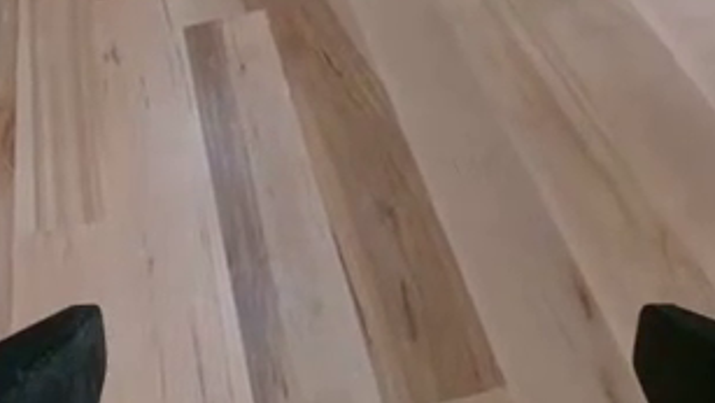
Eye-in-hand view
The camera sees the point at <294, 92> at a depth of 0.36 m.
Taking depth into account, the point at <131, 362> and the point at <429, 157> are 0.15 m apart.
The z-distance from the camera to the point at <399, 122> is 0.35 m.
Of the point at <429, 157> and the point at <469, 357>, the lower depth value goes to the point at <469, 357>.
